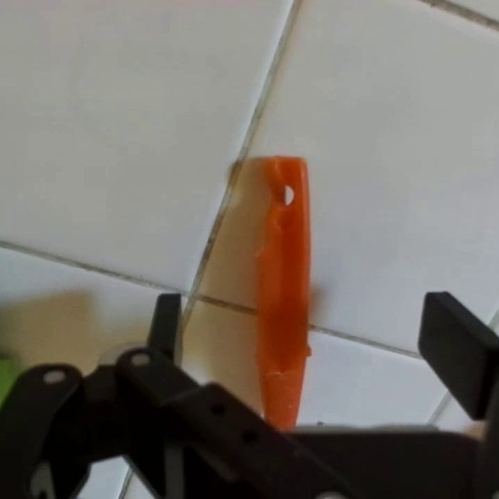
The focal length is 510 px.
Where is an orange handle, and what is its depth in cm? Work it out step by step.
Location: (284, 255)
Edge pixels: (258, 293), (309, 293)
Size in pixels = 309 - 258 = 51 px
Physical size ≈ 1.7 cm
Distance from the camera = focal length × physical size / size in pixels = 510 × 1.7 / 51 = 17.0 cm
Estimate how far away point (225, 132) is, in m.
0.163
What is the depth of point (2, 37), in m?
0.151
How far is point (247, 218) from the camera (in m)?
0.175
